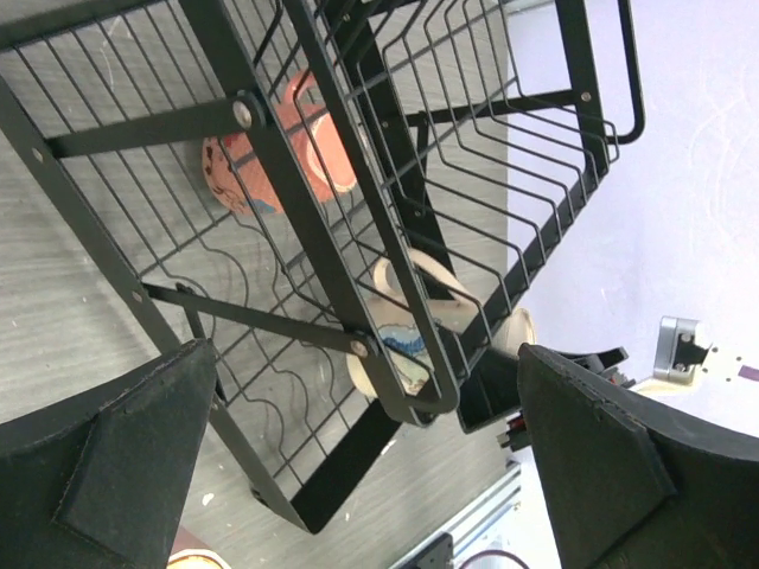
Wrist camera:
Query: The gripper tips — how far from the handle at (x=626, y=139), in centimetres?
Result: 29.1 centimeters
